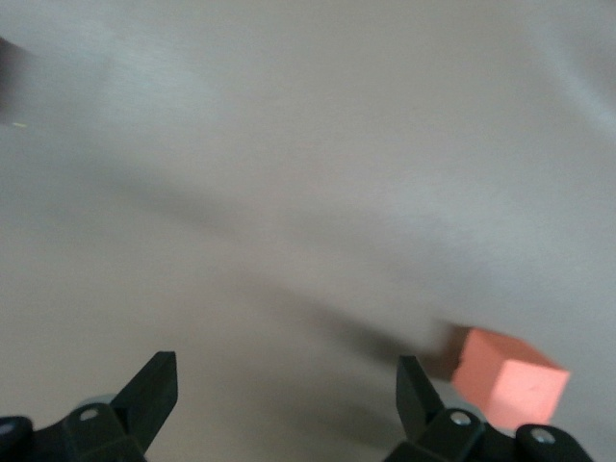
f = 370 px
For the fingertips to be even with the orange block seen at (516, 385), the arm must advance 14.1 centimetres.
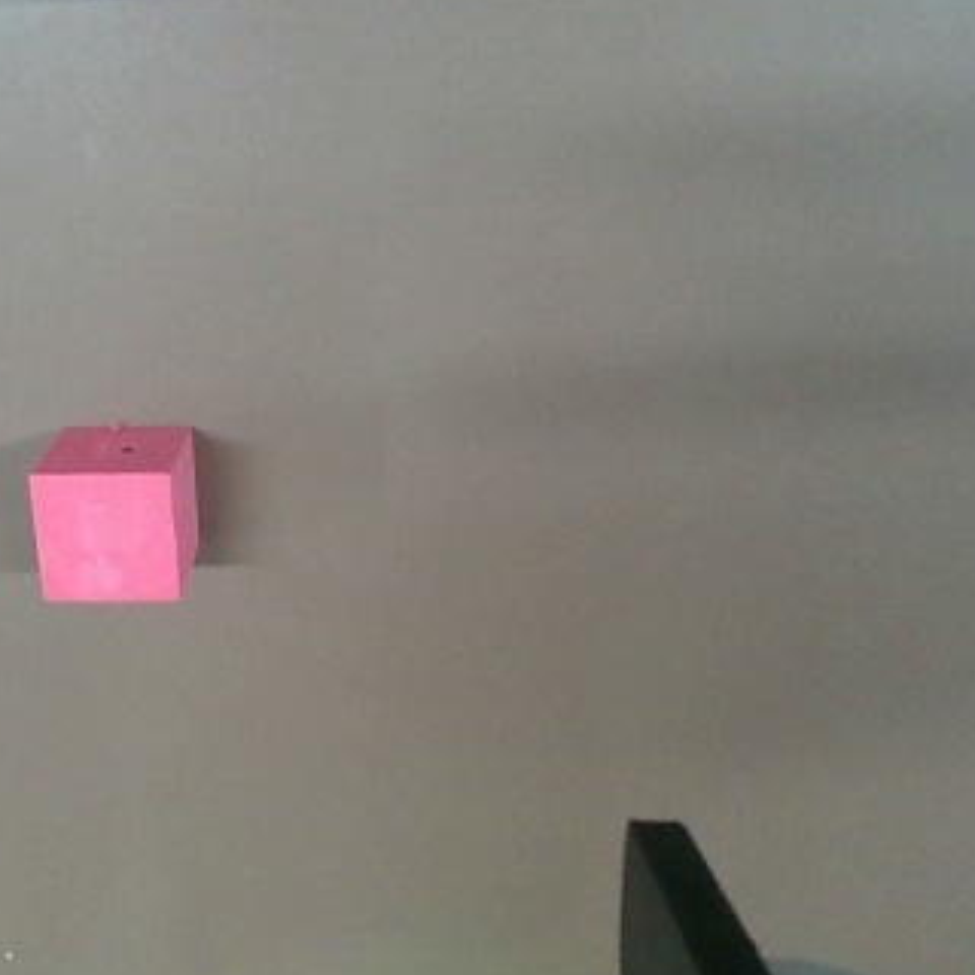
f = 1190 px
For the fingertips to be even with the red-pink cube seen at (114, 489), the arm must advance 33.1 centimetres.
